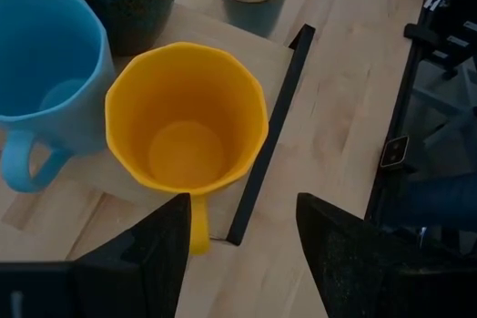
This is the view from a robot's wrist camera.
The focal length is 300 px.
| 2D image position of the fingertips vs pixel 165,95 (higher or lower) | lower |
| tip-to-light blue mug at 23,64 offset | 14 centimetres to the left, 5 centimetres up, 11 centimetres forward |
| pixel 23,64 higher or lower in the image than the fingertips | higher |
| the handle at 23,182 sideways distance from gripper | 12 centimetres to the left |
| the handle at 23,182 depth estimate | 16 centimetres |
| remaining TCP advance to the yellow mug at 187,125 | 13 centimetres |
